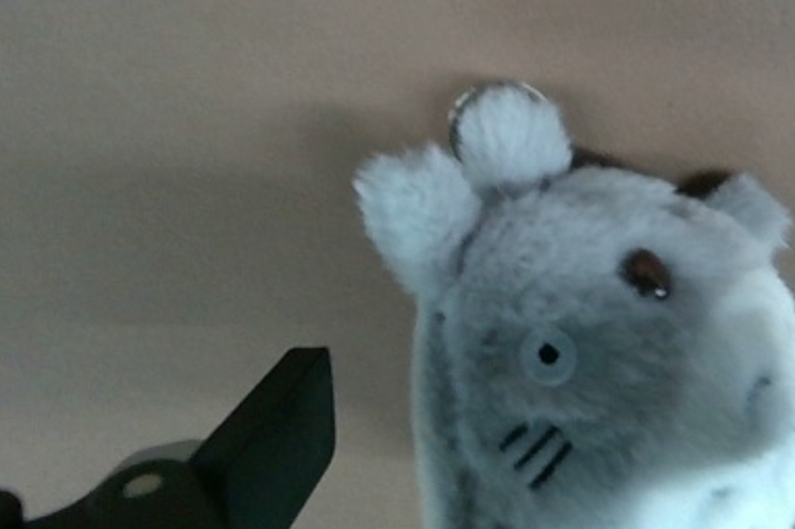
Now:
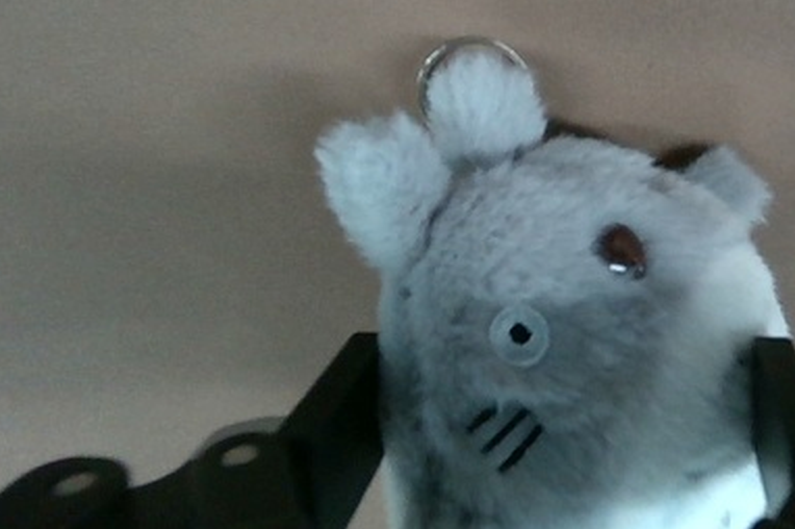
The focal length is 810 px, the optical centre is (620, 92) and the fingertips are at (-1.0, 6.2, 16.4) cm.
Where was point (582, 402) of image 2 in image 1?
[609, 419]
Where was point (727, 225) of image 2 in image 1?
[748, 250]
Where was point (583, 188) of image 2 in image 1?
[607, 215]
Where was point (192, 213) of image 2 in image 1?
[232, 237]
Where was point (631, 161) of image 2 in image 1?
[653, 189]
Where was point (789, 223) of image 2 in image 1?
out of view
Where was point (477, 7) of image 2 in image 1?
[504, 50]
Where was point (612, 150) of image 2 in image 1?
[635, 179]
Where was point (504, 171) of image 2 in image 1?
[532, 200]
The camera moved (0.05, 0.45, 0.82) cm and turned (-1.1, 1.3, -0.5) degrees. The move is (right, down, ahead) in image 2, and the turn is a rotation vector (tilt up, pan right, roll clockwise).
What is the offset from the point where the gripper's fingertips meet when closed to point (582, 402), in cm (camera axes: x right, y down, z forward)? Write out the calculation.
Same point in image 1: (609, 419)
Lens distortion: small
Without the rotation = (609, 419) rotated by (1.1, -1.3, 0.5) degrees = (588, 401)
Parallax in x = 588 - 582 = 6 px, too small to triangulate
Depth by eye ≈ 13.3 cm
Right of the camera = (x - centre x) * depth / focal length = (582 - 620) * 13.3 / 810 = -0.6 cm
Down from the camera = (y - centre y) * depth / focal length = (402 - 92) * 13.3 / 810 = 5.1 cm
From the fingertips = (right, down, depth) - fingertips = (-0.6, 5.1, 13.3) - (-1.0, 6.2, 16.4) = (0.4, -1.1, -3.1) cm
Between the fingers? maybe
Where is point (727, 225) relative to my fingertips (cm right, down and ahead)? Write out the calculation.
Same point in image 1: (748, 250)
Lens distortion: small
Without the rotation = (748, 250) rotated by (1.1, -1.3, 0.5) degrees = (728, 234)
Parallax in y = 234 - 225 = 9 px, too small to triangulate
Depth by eye ≈ 15.3 cm
Right of the camera = (x - centre x) * depth / focal length = (727 - 620) * 15.3 / 810 = 2.0 cm
Down from the camera = (y - centre y) * depth / focal length = (225 - 92) * 15.3 / 810 = 2.5 cm
From the fingertips = (right, down, depth) - fingertips = (2.0, 2.5, 15.3) - (-1.0, 6.2, 16.4) = (3.0, -3.7, -1.1) cm
Between the fingers? no
